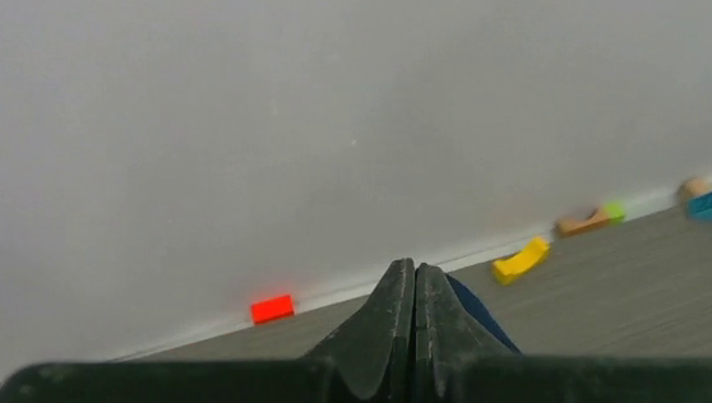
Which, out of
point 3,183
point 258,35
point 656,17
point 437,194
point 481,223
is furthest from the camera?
point 481,223

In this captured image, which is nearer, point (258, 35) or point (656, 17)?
point (258, 35)

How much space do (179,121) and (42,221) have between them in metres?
0.163

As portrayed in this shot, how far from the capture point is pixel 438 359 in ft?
0.258

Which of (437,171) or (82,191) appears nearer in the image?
(82,191)

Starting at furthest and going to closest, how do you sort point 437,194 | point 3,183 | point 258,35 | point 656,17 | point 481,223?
point 481,223 > point 437,194 > point 656,17 > point 3,183 > point 258,35

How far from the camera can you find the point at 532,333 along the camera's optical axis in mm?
646

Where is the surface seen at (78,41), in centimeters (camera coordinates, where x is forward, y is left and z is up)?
(42.6, 20.0, 11.6)

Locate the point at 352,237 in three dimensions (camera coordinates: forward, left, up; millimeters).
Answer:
(661, 2, -43)

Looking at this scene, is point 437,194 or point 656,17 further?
point 437,194

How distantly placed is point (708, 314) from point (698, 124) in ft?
0.813

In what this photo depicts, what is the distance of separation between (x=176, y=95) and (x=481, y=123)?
0.301 metres

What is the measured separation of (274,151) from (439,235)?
10.18 inches

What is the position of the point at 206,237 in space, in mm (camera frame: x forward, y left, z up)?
(601, 155, -38)

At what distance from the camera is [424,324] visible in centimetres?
9.6

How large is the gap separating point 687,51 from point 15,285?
74.9 cm

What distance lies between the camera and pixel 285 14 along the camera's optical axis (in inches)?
17.59

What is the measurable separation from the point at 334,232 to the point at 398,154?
4.96 inches

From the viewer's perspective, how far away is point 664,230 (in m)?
0.729

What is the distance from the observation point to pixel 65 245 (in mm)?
561

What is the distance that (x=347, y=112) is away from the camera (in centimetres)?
52.9

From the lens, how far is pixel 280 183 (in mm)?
571

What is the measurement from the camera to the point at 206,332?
698 millimetres
